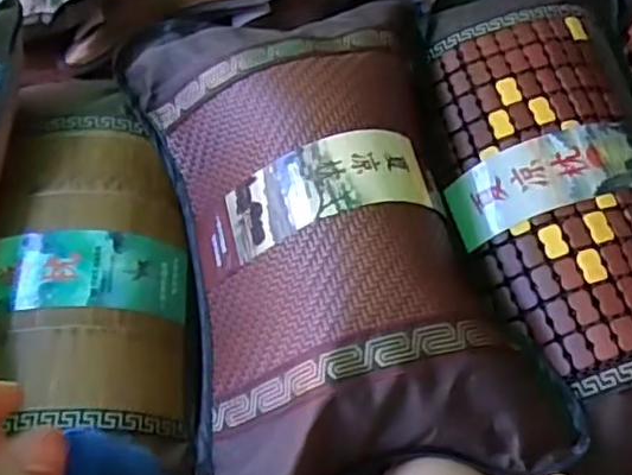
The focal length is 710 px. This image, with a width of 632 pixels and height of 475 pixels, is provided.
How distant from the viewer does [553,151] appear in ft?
1.990

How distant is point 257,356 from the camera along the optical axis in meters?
0.544

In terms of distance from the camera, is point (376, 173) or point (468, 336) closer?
point (468, 336)

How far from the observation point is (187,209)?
648 millimetres

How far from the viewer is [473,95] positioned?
2.152ft

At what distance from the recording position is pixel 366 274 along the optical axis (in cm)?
51.7

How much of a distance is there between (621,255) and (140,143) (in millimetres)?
427

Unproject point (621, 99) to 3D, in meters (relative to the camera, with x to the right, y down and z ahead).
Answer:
(0.286, -0.129, 0.661)

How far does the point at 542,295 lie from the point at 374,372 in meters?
0.163

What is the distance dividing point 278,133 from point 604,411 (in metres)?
0.340

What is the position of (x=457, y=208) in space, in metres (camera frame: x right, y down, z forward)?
(0.126, -0.026, 0.630)

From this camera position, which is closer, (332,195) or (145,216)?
(332,195)

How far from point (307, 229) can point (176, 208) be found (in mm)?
155

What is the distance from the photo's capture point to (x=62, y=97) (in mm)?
726

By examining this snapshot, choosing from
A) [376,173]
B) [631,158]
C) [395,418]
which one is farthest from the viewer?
[631,158]

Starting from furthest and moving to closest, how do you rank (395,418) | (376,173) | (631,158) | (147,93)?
(147,93), (631,158), (376,173), (395,418)

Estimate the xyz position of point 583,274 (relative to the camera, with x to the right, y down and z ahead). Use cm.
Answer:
(21.2, 2.9, 55.4)

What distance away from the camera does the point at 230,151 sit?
0.627 meters

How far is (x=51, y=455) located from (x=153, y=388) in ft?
1.130

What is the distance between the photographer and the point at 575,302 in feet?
1.796

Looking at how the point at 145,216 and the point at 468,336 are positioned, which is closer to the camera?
the point at 468,336

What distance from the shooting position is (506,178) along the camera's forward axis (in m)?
0.608

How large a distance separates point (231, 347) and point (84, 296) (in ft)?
0.404
